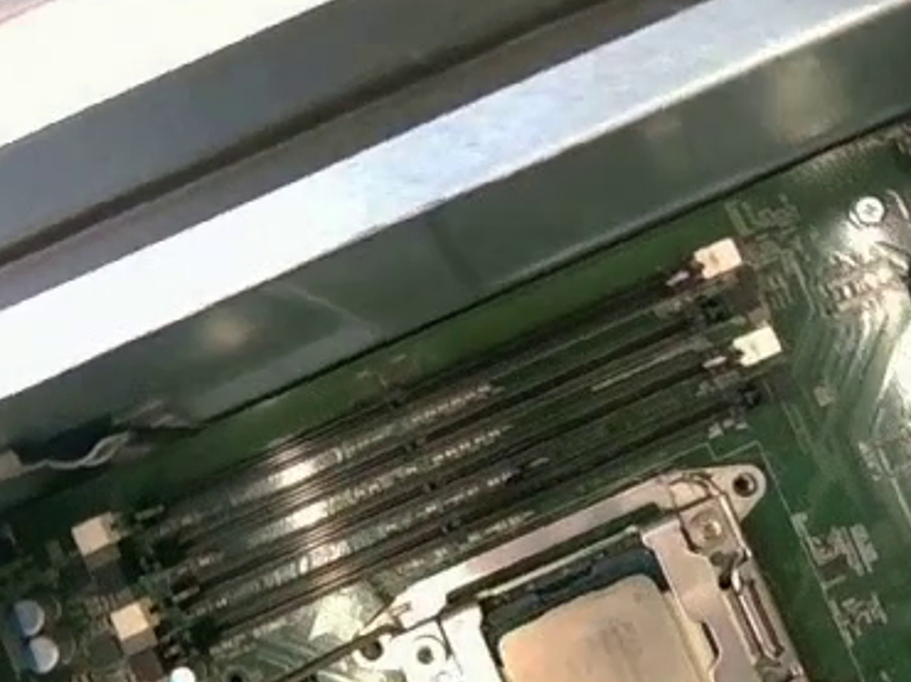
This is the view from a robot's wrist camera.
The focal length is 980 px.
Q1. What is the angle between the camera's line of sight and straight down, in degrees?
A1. 8 degrees.

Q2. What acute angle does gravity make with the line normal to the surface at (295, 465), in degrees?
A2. 2 degrees.

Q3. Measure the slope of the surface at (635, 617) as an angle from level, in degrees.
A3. 4 degrees.

